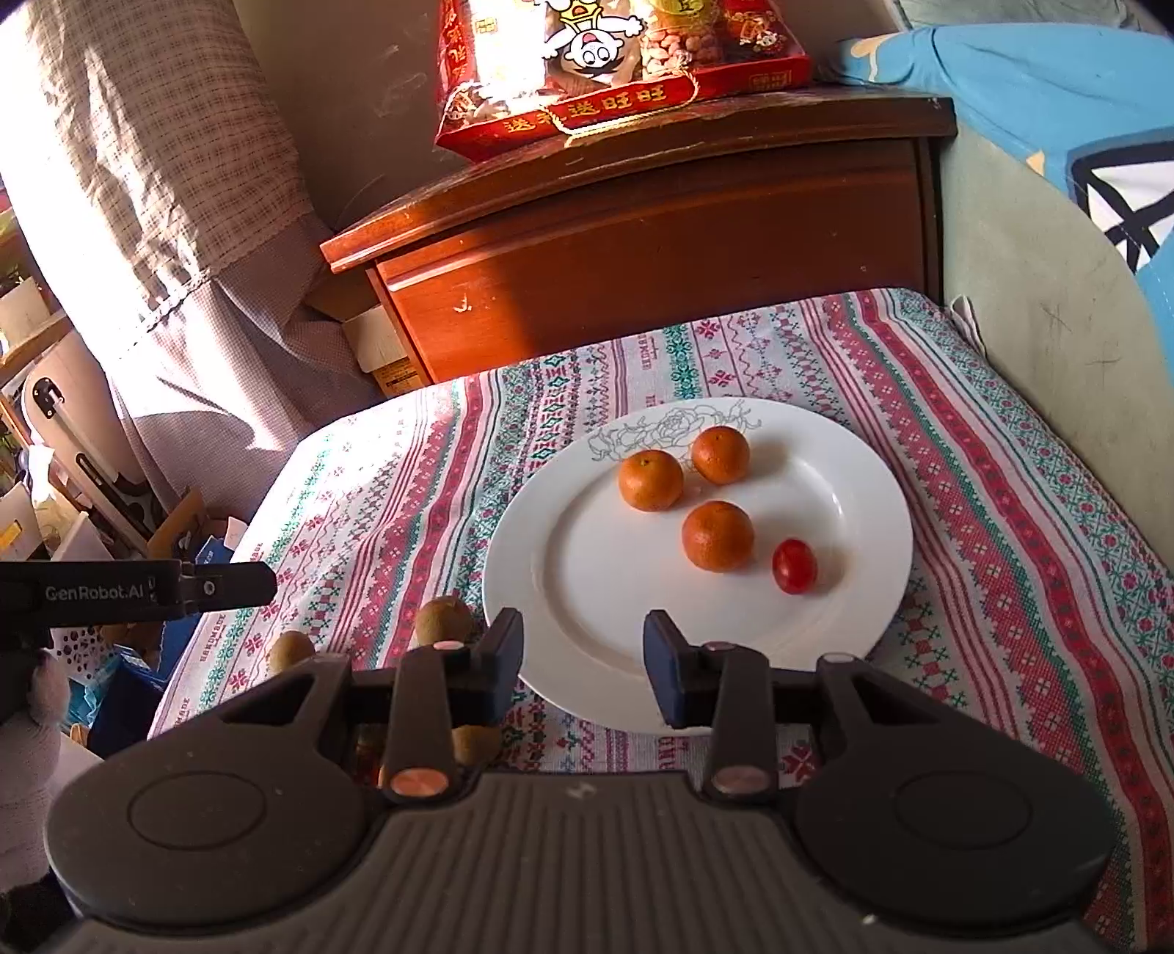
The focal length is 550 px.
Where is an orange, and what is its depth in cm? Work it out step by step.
Pixel: (719, 531)
Edges: (717, 500), (717, 572)
Apparent span = 572 - 500 = 72 px
Actual span ≈ 3.1 cm
Depth = focal length × actual span / apparent span = 550 × 3.1 / 72 = 23.7 cm
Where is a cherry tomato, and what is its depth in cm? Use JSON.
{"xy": [792, 564], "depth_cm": 21.1}
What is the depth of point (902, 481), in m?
0.244
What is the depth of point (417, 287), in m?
0.414
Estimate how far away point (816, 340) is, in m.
0.357
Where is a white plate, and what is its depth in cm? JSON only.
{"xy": [580, 561], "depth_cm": 27.2}
